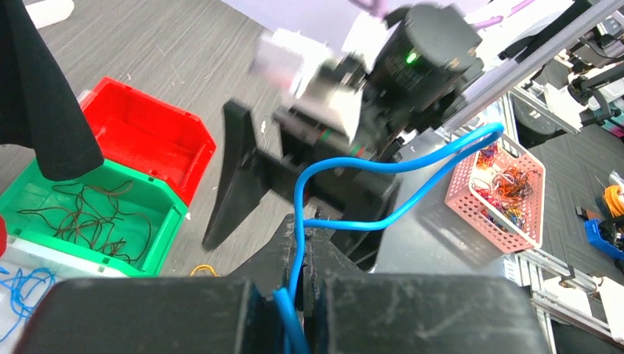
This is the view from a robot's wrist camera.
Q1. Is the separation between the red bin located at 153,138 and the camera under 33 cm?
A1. No.

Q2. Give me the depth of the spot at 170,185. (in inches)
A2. ~18.0 in.

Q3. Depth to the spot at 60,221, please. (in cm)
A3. ~42.2 cm.

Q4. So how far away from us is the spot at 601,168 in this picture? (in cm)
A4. ~339.4 cm.

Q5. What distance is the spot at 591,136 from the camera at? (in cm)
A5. ~369.2 cm.

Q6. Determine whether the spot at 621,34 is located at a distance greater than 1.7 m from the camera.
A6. No.

